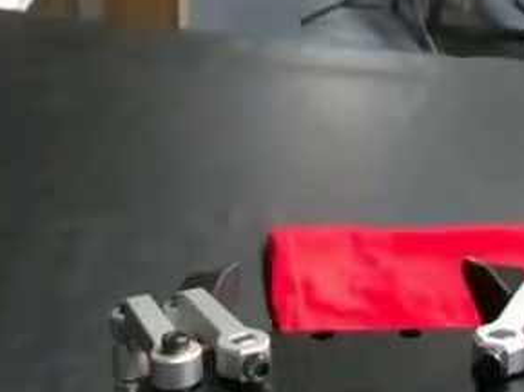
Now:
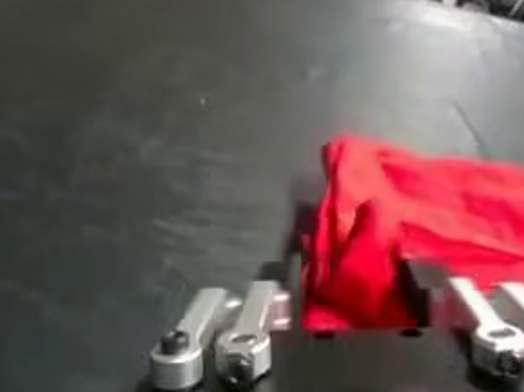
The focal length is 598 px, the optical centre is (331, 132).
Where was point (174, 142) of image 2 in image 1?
[88, 386]
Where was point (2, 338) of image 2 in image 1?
out of view
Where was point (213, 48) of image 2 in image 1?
[115, 199]
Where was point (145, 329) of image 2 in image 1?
out of view
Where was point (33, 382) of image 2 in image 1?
out of view
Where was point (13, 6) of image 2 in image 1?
out of view
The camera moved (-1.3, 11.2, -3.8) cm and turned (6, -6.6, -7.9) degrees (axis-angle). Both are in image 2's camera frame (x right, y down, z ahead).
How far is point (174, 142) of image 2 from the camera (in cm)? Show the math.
Match in image 1: (88, 386)
Lens distortion: small
Corrected for the turn = (88, 386) rotated by (-6, 6.6, 7.9) degrees = (119, 418)
Disparity in y = 418 - 142 = 276 px
Pixels from centre = 418 - 132 = 286 px
Depth = (focal length × move down - pixels from centre × move ahead) / disparity = (598 × 11.2 - 286 × (-3.8)) / 276 = (6697.6 - (-1086.8)) / 276 = 7784.4 / 276 = 28.2 cm
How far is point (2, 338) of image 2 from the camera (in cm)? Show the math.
Match in image 1: out of view, so can't triangulate
Depth by eye ≈ 17.3 cm
